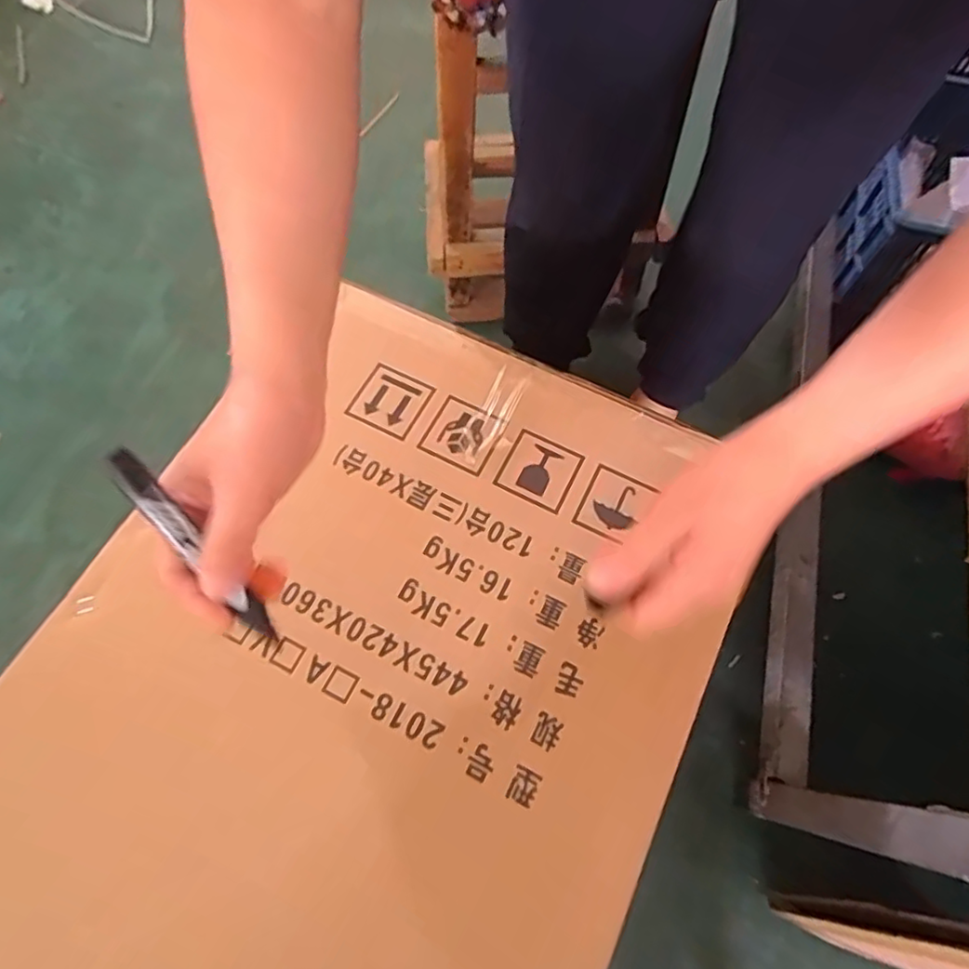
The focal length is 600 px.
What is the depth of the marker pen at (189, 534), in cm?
28.1
